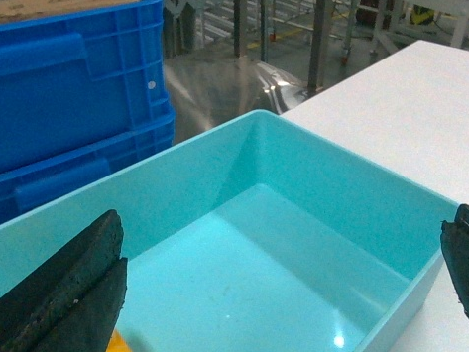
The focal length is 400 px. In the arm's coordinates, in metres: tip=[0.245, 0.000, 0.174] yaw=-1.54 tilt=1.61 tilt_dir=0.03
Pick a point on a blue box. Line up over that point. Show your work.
Blue box: pixel (254, 254)
Spot straight below the gripper: below the image
Offset right in the image: about -0.008 m
Offset up in the image: about 0.208 m
Image right, in the arm's axes = (cos(yaw), sin(yaw)) = (cos(-1.54), sin(-1.54)) = (0.031, -1.000)
Image up, in the arm's axes = (-sin(yaw), cos(yaw)) = (1.000, 0.031)
Move = offset right * image right + offset up * image up = -0.008 * (0.031, -1.000) + 0.208 * (1.000, 0.031) = (0.208, 0.014) m
Goal = tip + move = (0.245, 0.000) + (0.208, 0.014) = (0.453, 0.014) m
Length of the move = sqrt(0.208^2 + 0.014^2) = 0.208 m
Lined up already (within 0.02 m)? 0.208 >= 0.02, so no
